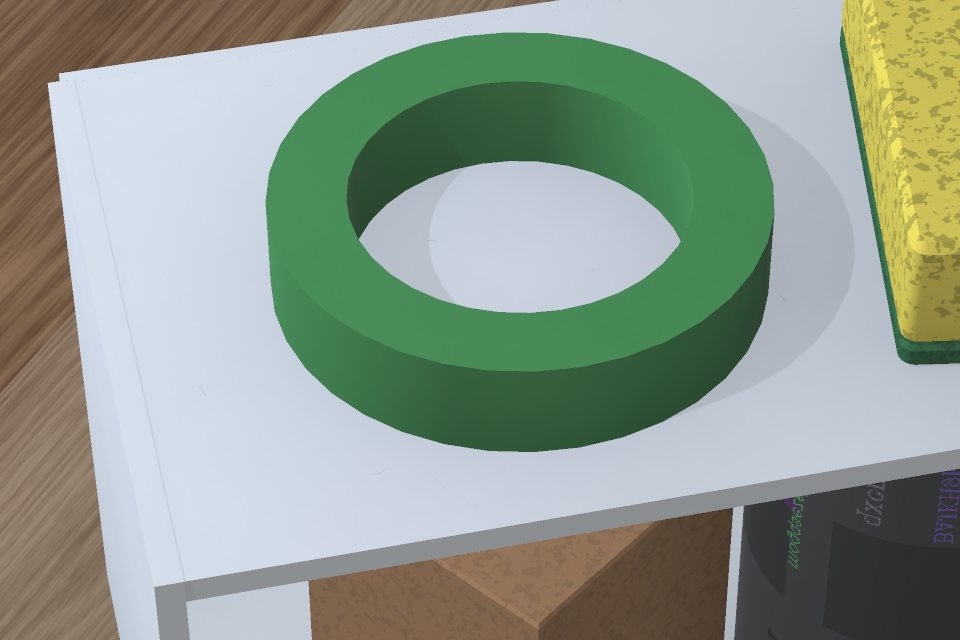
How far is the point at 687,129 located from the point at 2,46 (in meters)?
1.346

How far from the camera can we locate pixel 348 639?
2.763 ft

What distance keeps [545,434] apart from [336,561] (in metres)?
0.053

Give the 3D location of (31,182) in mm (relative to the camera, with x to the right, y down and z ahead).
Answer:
(-260, -80, 1963)

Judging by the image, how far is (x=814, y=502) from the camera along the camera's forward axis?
799mm

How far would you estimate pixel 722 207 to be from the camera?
2.413 feet

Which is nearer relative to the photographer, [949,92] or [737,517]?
[949,92]

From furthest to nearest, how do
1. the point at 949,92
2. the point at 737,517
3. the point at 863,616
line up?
1. the point at 737,517
2. the point at 863,616
3. the point at 949,92

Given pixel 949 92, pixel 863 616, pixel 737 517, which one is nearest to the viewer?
pixel 949 92

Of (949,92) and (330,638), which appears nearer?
(949,92)

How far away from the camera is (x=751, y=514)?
835mm

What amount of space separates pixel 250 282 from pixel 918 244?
150mm

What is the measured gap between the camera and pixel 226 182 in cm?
77.9

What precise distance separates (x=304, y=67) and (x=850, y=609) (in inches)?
7.28

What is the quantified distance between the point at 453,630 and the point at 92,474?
7.20 inches

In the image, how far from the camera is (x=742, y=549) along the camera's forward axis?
855 mm

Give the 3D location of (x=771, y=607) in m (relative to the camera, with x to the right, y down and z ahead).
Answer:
(0.072, 0.071, 0.839)

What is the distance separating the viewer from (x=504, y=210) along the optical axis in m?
0.771

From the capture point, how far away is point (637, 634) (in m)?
0.821

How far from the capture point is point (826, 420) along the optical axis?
28.44 inches

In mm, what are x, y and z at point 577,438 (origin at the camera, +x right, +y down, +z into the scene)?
(21, 25, 715)

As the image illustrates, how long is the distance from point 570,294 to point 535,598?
0.254 ft
